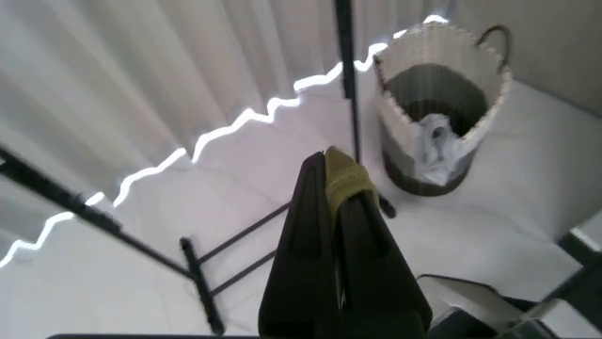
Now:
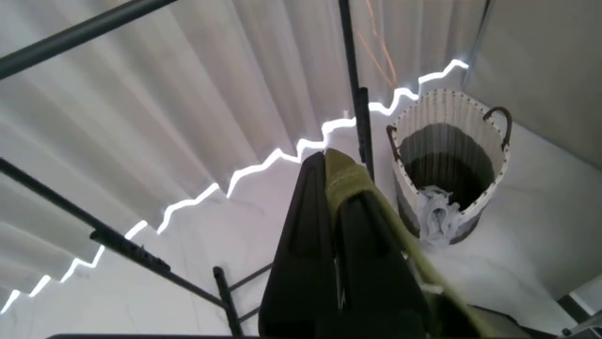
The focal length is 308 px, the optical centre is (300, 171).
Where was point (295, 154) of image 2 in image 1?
[266, 113]
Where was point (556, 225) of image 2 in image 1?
[548, 169]
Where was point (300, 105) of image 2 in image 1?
[272, 57]
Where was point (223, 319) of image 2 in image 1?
[193, 294]
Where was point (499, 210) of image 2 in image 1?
[489, 158]
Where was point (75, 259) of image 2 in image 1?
[16, 241]
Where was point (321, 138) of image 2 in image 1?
[294, 96]
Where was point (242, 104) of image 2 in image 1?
[205, 51]
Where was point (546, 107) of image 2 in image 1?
[531, 51]
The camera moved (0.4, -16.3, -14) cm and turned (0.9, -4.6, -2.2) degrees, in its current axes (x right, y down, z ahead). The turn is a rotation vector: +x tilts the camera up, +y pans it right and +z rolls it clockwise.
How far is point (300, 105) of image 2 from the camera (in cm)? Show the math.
In image 1: (272, 57)
Lens distortion: small
With the camera's turn undone = (272, 57) rotated by (-0.9, 4.6, 2.2) degrees = (301, 62)
Parallax in y = 62 - 105 = -43 px
Pixels from centre = 62 - 171 = -109 px
Depth = (focal length * move down - pixels from centre * move ahead) / parallax = (308 * (-16.3) - (-109) * (-14)) / (-43) = (-5020.4 - 1526) / (-43) = -6546.4 / (-43) = 152.2 cm
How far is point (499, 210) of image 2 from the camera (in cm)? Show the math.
In image 1: (489, 158)
Lens distortion: small
With the camera's turn undone = (489, 158) rotated by (-0.9, 4.6, 2.2) degrees = (525, 170)
Parallax in y = 170 - 210 = -40 px
Pixels from centre = 170 - 171 = -1 px
Depth = (focal length * move down - pixels from centre * move ahead) / parallax = (308 * (-16.3) - (-1) * (-14)) / (-40) = (-5020.4 - 14) / (-40) = -5034.4 / (-40) = 125.9 cm
